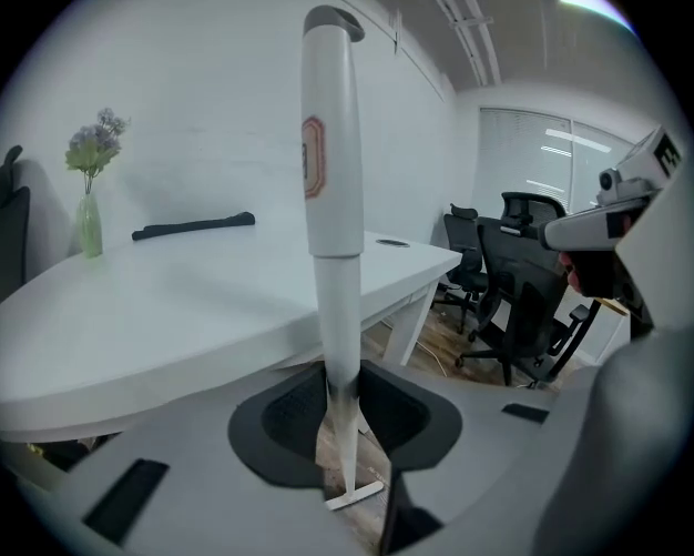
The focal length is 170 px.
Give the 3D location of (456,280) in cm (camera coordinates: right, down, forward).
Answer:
(103.1, 1.8, 142.5)

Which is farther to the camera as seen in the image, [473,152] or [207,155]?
[473,152]

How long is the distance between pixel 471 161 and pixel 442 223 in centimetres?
85.3

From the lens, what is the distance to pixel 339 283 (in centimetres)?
6.8

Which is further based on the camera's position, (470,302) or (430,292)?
(470,302)

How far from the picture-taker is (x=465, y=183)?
1624 mm

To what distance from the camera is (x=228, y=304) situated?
8.4 centimetres

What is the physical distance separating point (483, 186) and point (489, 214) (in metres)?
0.333

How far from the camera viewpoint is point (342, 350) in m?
0.080

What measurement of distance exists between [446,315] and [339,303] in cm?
181.7

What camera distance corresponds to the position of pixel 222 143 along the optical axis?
37.6 cm

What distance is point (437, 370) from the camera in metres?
0.927

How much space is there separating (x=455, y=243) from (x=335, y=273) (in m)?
1.881

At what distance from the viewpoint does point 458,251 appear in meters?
1.296

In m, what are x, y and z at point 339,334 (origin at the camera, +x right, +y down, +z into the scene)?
(-0.003, 0.027, 0.077)

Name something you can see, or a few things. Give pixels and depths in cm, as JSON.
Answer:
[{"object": "handle", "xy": [333, 195], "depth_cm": 5.7}]

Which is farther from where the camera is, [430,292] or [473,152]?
[473,152]

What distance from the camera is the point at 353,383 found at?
0.303 ft
